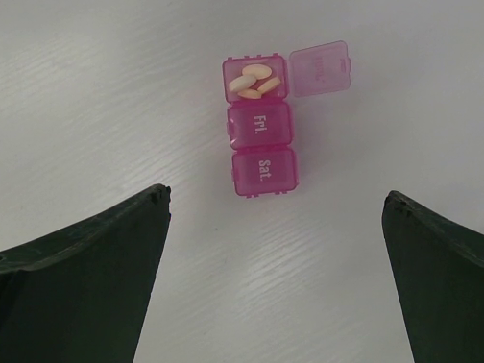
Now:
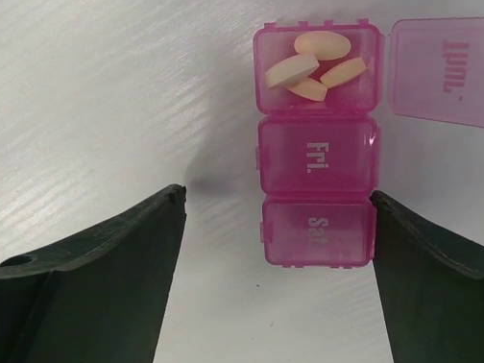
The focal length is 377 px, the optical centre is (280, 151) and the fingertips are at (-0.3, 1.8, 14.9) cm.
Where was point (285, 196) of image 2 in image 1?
[244, 150]
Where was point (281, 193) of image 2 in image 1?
[242, 148]
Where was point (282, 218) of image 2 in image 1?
[244, 164]
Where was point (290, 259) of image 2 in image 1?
[250, 190]
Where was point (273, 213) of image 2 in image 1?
[238, 162]
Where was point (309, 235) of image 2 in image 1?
[260, 172]
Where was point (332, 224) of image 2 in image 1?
[273, 164]
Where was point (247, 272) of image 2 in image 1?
[209, 218]
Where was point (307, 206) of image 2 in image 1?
[257, 154]
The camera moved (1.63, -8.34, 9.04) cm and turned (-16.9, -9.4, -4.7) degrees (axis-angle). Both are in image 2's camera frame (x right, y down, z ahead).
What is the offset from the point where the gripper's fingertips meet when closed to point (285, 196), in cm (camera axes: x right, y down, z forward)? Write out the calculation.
Same point in image 1: (244, 150)
Lens distortion: small
Without the rotation = (244, 150) rotated by (16.9, 9.4, 4.7) degrees = (311, 35)
Disparity in y = 35 - 196 = -161 px
Pixels from centre = 35 - 151 = -116 px
Depth = (focal length · move down - pixels from centre · move ahead) / disparity = (377 · (-8.34) - (-116) · 9.04) / (-161) = (-3144.18 - (-1048.64)) / (-161) = -2095.54 / (-161) = 13.0 cm
Right of the camera = (x - centre x) · depth / focal length = (285 - 280) · 13.0 / 377 = 0.2 cm
Down from the camera = (y - centre y) · depth / focal length = (196 - 151) · 13.0 / 377 = 1.6 cm
From the fingertips = (right, down, depth) - fingertips = (0.2, 1.6, 13.0) - (-0.3, 1.8, 14.9) = (0.5, -0.2, -1.9) cm
Between the fingers? maybe
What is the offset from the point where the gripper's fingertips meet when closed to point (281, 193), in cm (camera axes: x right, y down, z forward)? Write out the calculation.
Same point in image 1: (242, 148)
Lens distortion: small
Without the rotation = (242, 148) rotated by (16.9, 9.4, 4.7) degrees = (309, 33)
Disparity in y = 33 - 193 = -160 px
Pixels from centre = 33 - 151 = -118 px
Depth = (focal length · move down - pixels from centre · move ahead) / disparity = (377 · (-8.34) - (-118) · 9.04) / (-160) = (-3144.18 - (-1066.72)) / (-160) = -2077.46 / (-160) = 13.0 cm
Right of the camera = (x - centre x) · depth / focal length = (281 - 280) · 13.0 / 377 = 0.0 cm
Down from the camera = (y - centre y) · depth / focal length = (193 - 151) · 13.0 / 377 = 1.4 cm
From the fingertips = (right, down, depth) - fingertips = (0.0, 1.4, 13.0) - (-0.3, 1.8, 14.9) = (0.3, -0.4, -1.9) cm
Between the fingers? maybe
